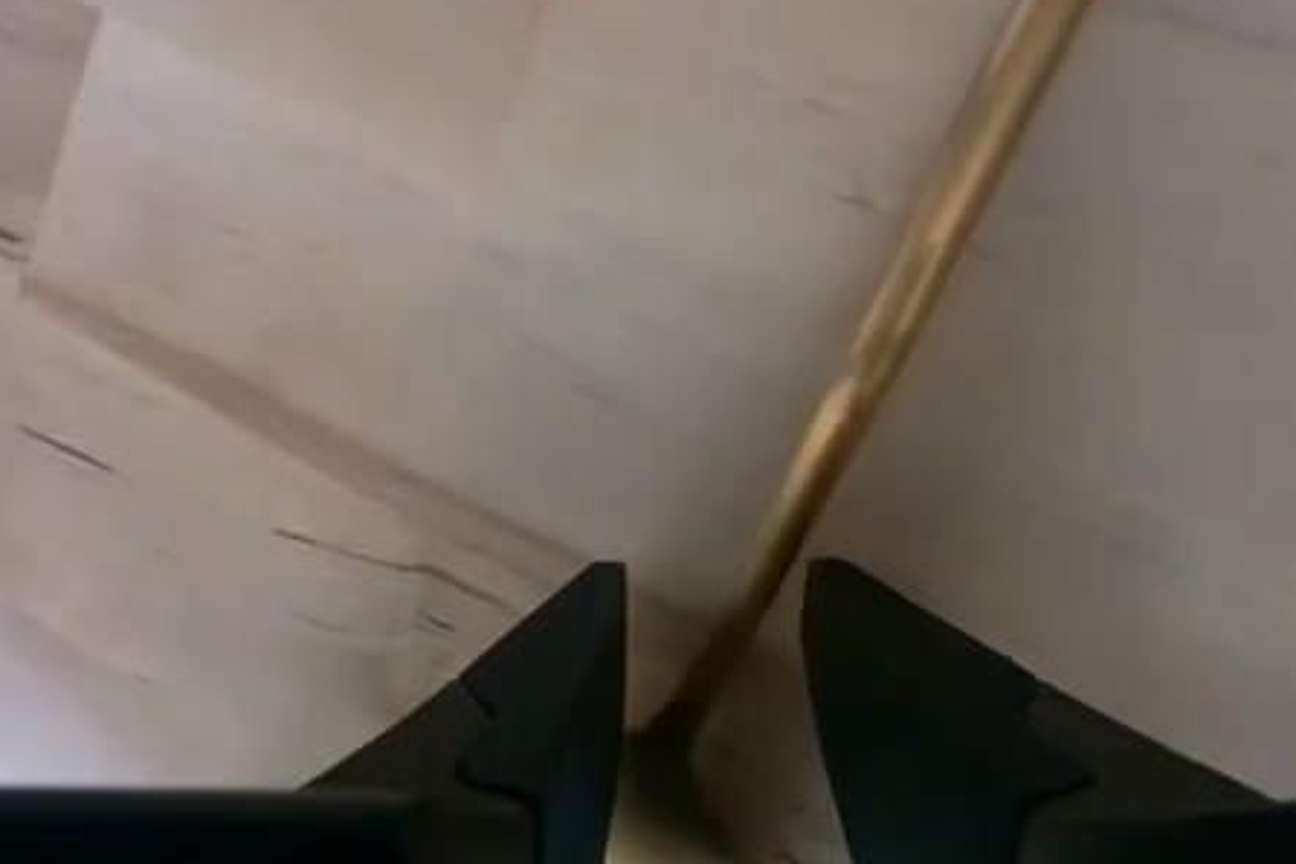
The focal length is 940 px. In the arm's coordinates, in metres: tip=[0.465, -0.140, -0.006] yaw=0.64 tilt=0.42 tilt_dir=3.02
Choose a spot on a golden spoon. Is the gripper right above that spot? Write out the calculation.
Golden spoon: at (685, 697)
Spot straight below the gripper: (734, 606)
Gap right in the picture ≈ -0.005 m
Gap up in the picture ≈ -0.010 m
Picture right, in the arm's axes = (cos(yaw), sin(yaw)) = (cos(0.64), sin(0.64)) = (0.802, 0.597)
Picture up, in the arm's axes = (-sin(yaw), cos(yaw)) = (-0.597, 0.802)
Move = gap right × picture right + gap up × picture up = -0.005 × (0.802, 0.597) + (-0.010) × (-0.597, 0.802) = (0.002, -0.011) m
Target = tip + move = (0.465, -0.140) + (0.002, -0.011) = (0.467, -0.151) m
Length of the move = √(0.002² + (-0.011)²) = 0.011 m
Lined up (within 0.02 m)? 0.011 < 0.02, so yes
